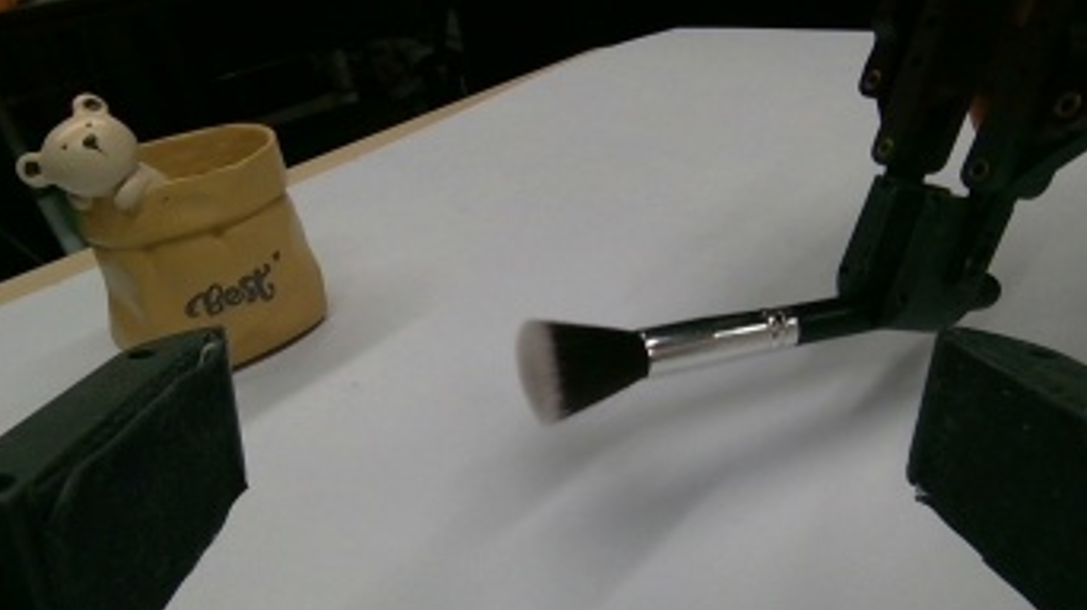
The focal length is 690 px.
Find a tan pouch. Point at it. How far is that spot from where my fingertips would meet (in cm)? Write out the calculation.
Where the fingertips would meet: pixel (589, 362), depth ≈ 11.2 cm
Tan pouch: pixel (208, 262), depth ≈ 24.8 cm
Ahead = object depth − fingertip depth = 24.8 − 11.2 = 13.6 cm
Right of the fingertips ≈ -12.5 cm
Down from the fingertips ≈ -3.4 cm
Straight-line distance = √(ahead² + right² + down²) = √(13.6² + (-12.5)² + (-3.4)²) = 18.8 cm
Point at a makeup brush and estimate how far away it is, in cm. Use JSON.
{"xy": [580, 360], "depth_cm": 18.1}
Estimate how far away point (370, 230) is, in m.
0.37
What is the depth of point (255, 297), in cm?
26.4
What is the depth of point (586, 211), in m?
0.36
